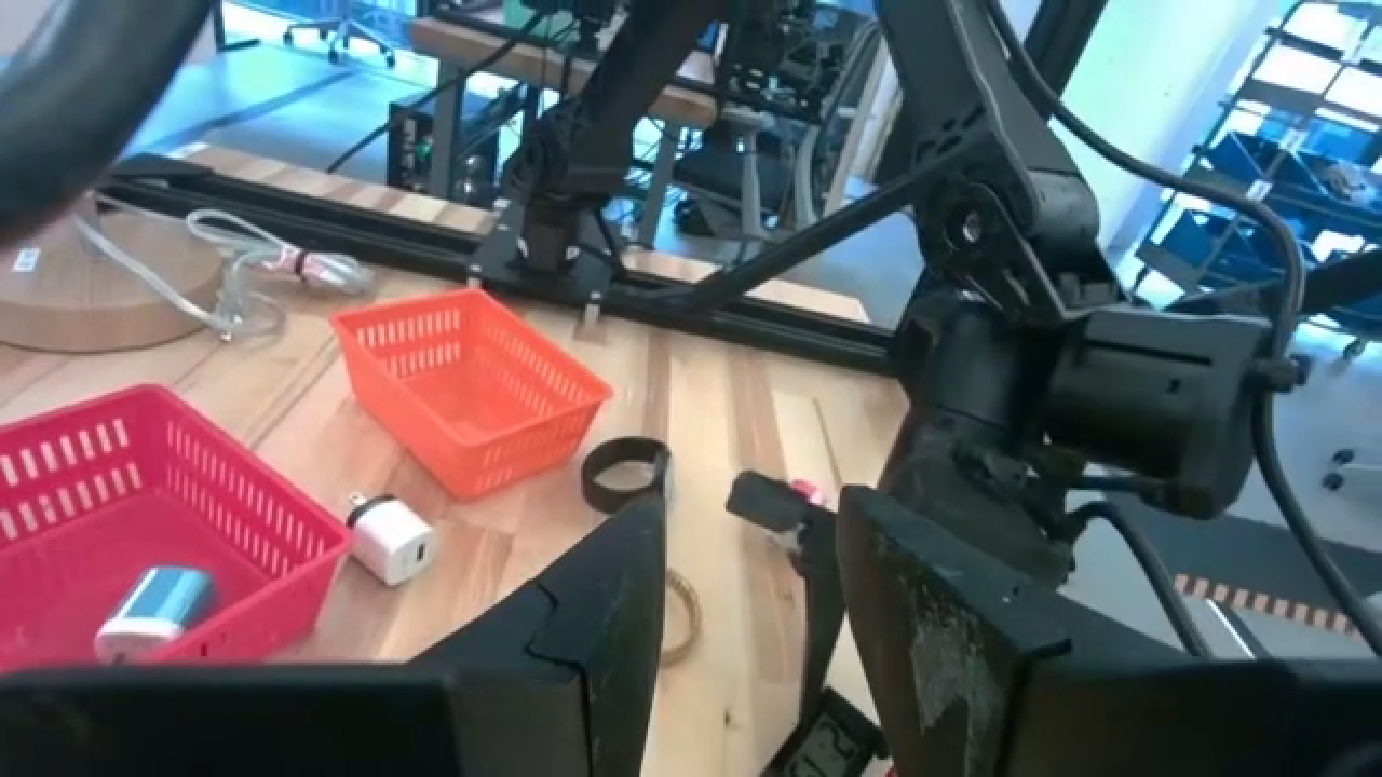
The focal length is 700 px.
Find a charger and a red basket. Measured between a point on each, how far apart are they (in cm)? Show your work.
Charger: pixel (396, 540), depth: about 33.8 cm
Red basket: pixel (486, 400), depth: about 49.6 cm
Gap in the image plane: about 6.7 cm
Depth gap = 49.6 - 33.8 = 15.8 cm
Total distance = sqrt(gap in the image plane^2 + depth gap^2) = sqrt(6.7^2 + 15.8^2) = 17.2 cm
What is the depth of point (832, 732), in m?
0.330
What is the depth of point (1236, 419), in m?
0.239
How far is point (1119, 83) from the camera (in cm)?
357.8
